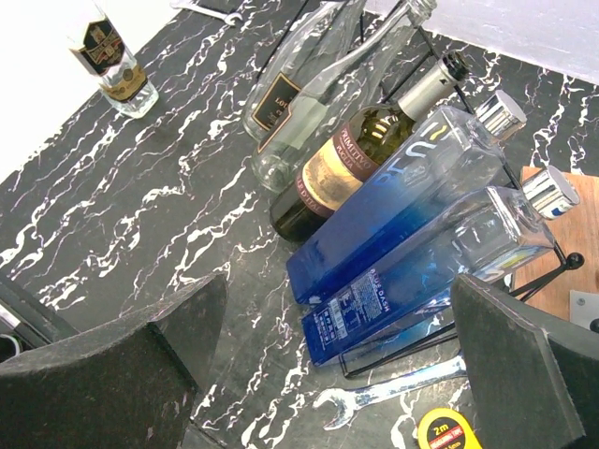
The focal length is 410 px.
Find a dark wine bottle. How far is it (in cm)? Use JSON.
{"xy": [349, 158], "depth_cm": 42.4}
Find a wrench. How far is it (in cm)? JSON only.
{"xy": [349, 399], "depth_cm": 46.3}
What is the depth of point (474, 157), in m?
0.32
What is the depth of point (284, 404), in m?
0.47
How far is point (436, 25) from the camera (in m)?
0.70
